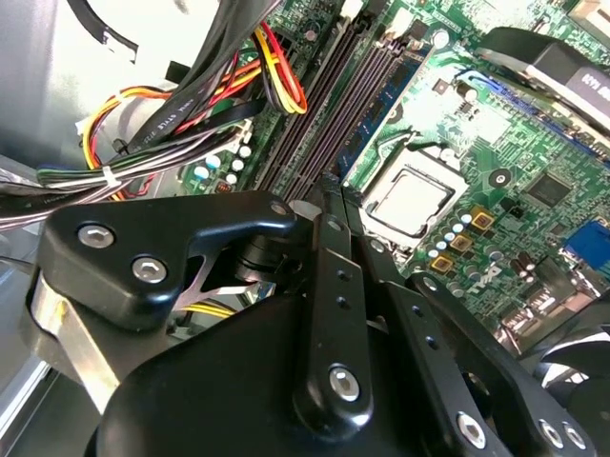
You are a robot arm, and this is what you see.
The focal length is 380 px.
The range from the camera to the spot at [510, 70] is 13.4 cm.
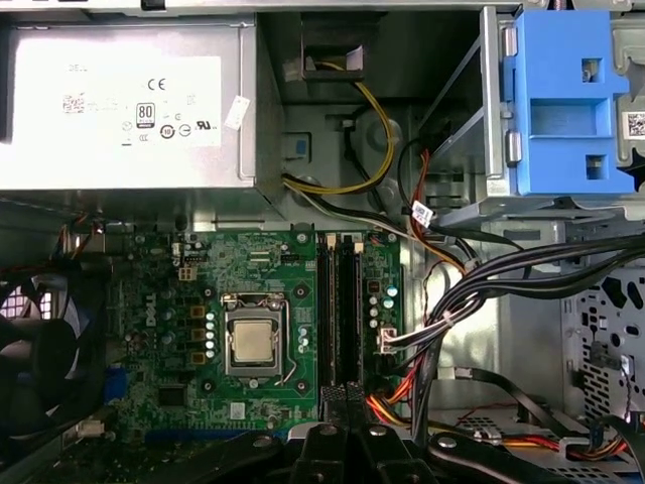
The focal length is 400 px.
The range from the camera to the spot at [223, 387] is 31.6 cm.
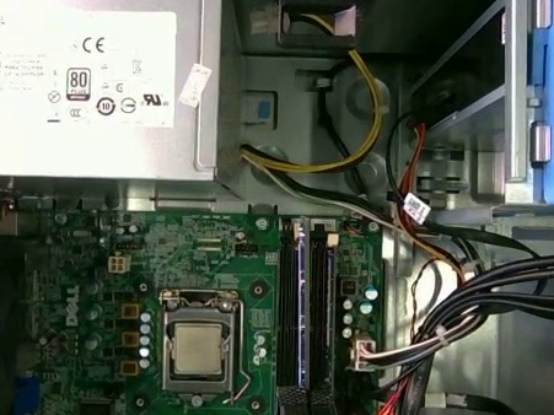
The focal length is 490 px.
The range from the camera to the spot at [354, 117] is 32.8 cm.
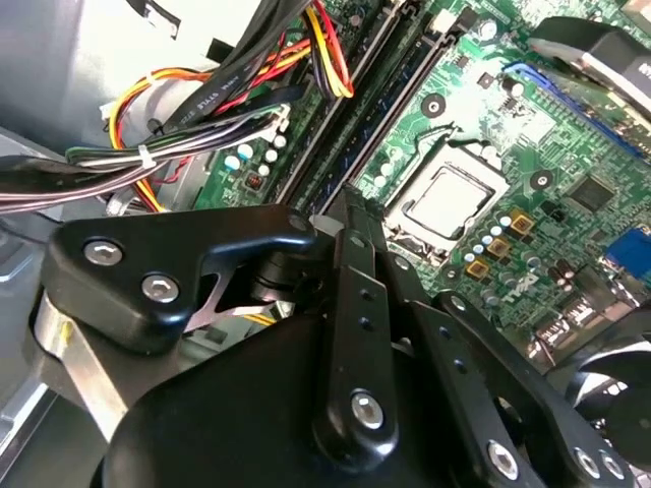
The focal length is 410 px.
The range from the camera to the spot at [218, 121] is 14.4 cm.
